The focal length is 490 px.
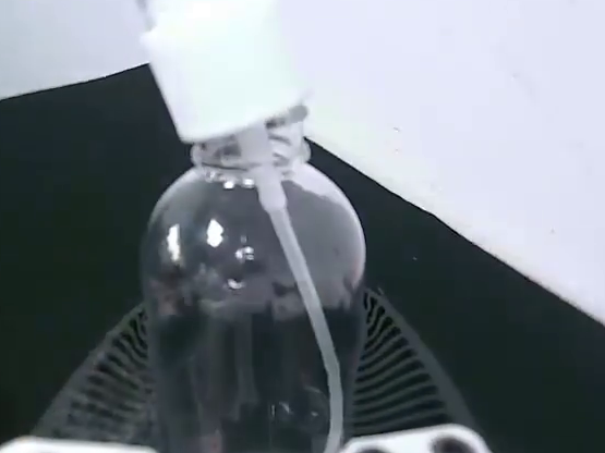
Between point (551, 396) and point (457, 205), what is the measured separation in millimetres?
139

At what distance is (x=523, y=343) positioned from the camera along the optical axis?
0.294 meters

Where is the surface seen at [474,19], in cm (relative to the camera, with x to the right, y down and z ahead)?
(10.6, -12.8, 30.7)

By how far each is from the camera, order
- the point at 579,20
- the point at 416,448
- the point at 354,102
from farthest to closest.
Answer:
the point at 354,102
the point at 579,20
the point at 416,448

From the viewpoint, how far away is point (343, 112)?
39.0 cm

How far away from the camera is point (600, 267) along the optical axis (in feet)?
1.026

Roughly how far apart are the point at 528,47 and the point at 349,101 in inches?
5.16

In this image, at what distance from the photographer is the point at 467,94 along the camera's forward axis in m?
0.328

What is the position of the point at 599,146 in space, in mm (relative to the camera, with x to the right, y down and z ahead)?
(173, -47, 293)

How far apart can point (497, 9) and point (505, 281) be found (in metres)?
0.167

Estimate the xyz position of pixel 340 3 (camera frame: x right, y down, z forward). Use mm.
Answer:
(27, -161, 356)

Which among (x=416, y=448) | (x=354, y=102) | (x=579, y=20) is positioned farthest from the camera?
(x=354, y=102)

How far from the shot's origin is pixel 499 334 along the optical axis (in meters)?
0.297

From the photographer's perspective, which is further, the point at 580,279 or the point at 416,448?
the point at 580,279

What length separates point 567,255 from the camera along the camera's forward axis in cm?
32.2

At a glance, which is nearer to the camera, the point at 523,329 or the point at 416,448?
the point at 416,448

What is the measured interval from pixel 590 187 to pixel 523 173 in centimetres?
3.8

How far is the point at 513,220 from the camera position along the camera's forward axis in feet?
1.104

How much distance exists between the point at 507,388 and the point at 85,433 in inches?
9.79

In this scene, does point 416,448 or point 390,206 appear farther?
point 390,206

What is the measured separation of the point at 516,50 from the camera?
301 millimetres

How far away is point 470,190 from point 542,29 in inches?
4.27

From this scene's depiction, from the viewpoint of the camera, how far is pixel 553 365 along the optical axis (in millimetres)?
286
